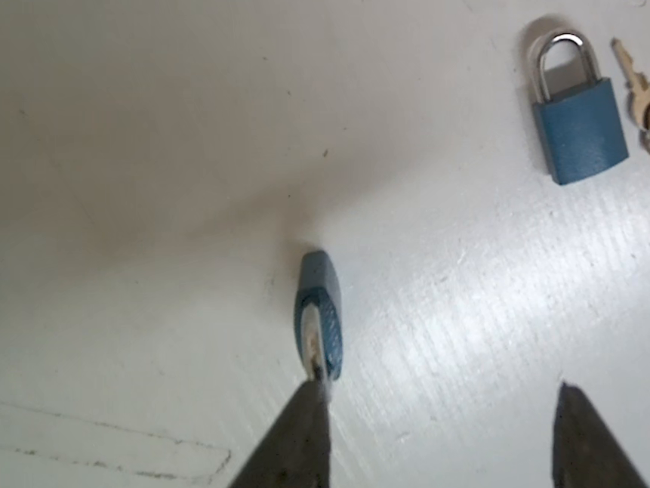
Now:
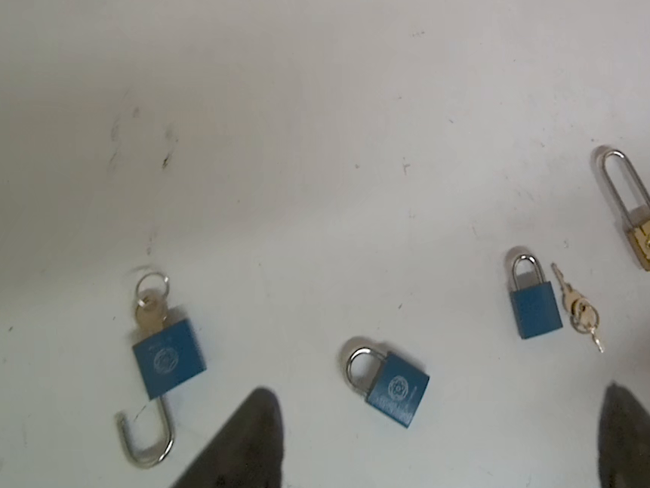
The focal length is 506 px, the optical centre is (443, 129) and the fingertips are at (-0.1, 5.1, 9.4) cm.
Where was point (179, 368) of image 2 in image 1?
out of view
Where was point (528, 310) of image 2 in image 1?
[565, 134]
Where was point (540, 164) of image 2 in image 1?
out of view
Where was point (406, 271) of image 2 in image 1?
[332, 87]
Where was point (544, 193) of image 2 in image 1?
out of view
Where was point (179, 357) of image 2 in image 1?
out of view
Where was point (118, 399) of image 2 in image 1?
out of view
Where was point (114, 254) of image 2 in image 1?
out of view
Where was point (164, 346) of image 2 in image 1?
out of view
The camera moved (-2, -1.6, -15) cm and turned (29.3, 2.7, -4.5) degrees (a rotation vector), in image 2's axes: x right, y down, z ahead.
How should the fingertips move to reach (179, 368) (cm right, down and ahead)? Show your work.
In image 1: out of view, so can't triangulate
Depth by eye ≈ 23.0 cm
Right of the camera ≈ -12.0 cm
Down from the camera ≈ 10.2 cm
From the fingertips = (right, down, depth) − fingertips = (-12.0, 10.2, 23.0) − (-0.1, 5.1, 9.4) = (-11.9, 5.1, 13.6) cm
If I closed now, would that point be between the fingertips? no
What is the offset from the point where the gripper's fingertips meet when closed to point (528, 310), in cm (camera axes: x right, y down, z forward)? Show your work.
In image 1: (565, 134)
Lens distortion: small, but non-square pixels can throw off triangulation
Depth by eye ≈ 28.0 cm
Right of the camera ≈ 4.7 cm
Down from the camera ≈ 9.4 cm
From the fingertips = (right, down, depth) − fingertips = (4.7, 9.4, 28.0) − (-0.1, 5.1, 9.4) = (4.8, 4.3, 18.6) cm
If I closed now, would that point be between the fingertips? no
